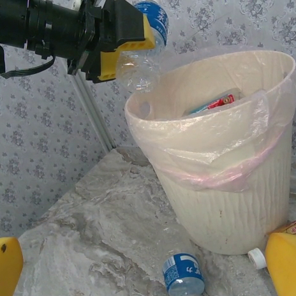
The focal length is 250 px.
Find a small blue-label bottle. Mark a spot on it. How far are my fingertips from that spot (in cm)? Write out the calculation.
Where the fingertips would meet: pixel (143, 247), depth ≈ 9.3 cm
Small blue-label bottle: pixel (183, 275), depth ≈ 39.1 cm
Ahead = object depth - fingertip depth = 39.1 - 9.3 = 29.8 cm
Right of the fingertips ≈ 6.6 cm
Down from the fingertips ≈ 15.7 cm
Distance = √(ahead² + right² + down²) = √(29.8² + 6.6² + 15.7²) = 34.3 cm
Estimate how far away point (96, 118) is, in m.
0.967
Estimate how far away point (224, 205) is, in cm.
37.8
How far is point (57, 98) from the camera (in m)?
0.849
